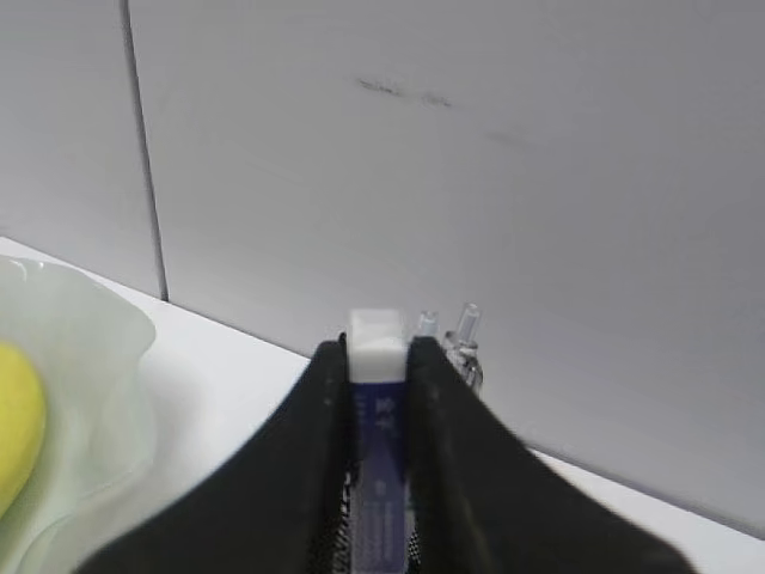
Question: How far apart are the jaw tips and the eraser at pixel (379, 411)?
Answer: Looks like 1 cm.

